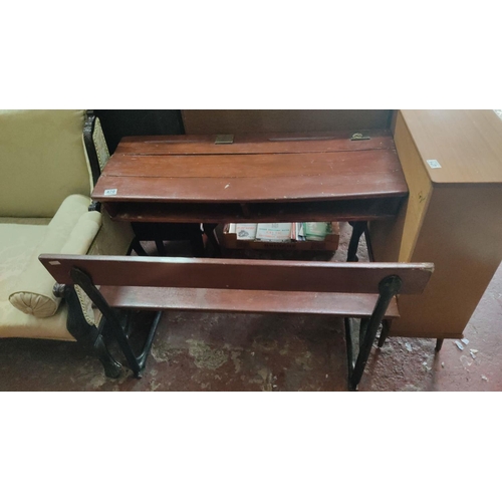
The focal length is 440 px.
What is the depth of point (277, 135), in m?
1.663
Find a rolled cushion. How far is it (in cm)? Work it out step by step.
Pixel: (55, 241)
Edges: (23, 311), (88, 198)
Size in the image = √((88 - 23)² + (311 - 198)²) = 130 px
Actual size ≈ 43.5 cm
Depth = focal length · actual size / size in the image = 440 · 43.5 / 130 = 147.2 cm
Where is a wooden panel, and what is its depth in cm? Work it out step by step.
Pixel: (239, 273)
Edges: (46, 267), (429, 276)
Size in the image = √((429 - 46)² + (276 - 267)²) = 383 px
Actual size ≈ 98.9 cm
Depth = focal length · actual size / size in the image = 440 · 98.9 / 383 = 113.6 cm
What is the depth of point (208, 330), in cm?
184.1
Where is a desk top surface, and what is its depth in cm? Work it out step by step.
Pixel: (252, 170)
Edges: (101, 176), (400, 164)
Size in the image = √((400 - 101)² + (176 - 164)²) = 299 px
Actual size ≈ 102.5 cm
Depth = focal length · actual size / size in the image = 440 · 102.5 / 299 = 150.8 cm
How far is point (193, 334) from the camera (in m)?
1.832
